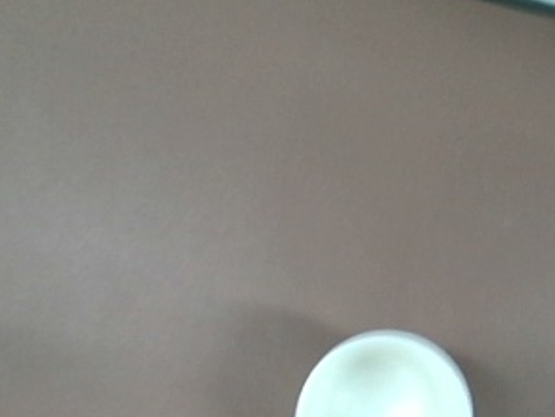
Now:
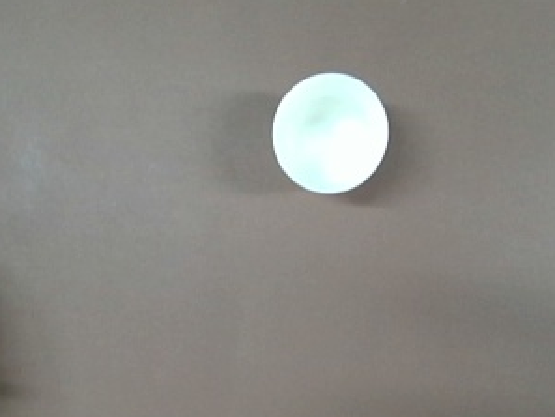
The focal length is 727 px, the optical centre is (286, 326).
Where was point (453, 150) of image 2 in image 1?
out of view
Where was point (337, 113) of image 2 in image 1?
[397, 379]
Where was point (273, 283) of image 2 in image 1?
out of view
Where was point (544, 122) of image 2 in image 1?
out of view
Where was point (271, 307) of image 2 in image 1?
out of view
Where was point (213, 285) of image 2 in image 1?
out of view
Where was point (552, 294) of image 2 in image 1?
out of view
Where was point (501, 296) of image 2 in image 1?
out of view
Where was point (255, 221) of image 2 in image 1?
out of view
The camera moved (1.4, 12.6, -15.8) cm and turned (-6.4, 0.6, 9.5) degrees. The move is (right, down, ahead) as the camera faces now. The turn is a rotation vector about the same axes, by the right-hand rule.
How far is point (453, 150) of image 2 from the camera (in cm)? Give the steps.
In image 1: out of view, so can't triangulate
Estimated depth ≈ 55.7 cm
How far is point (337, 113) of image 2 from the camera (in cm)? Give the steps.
In image 1: (397, 379)
Lens distortion: small
Corrected for the turn = (397, 379) rotated by (6.4, -0.6, -9.5) degrees = (390, 280)
Disparity in y = 280 - 113 = 167 px
Pixels from centre = 280 - 326 = -46 px
Depth = (focal length · move down - pixels from centre · move ahead) / disparity = (727 · 12.6 - (-46) · (-15.8)) / 167 = (9160.2 - 726.8) / 167 = 8433.4 / 167 = 50.5 cm
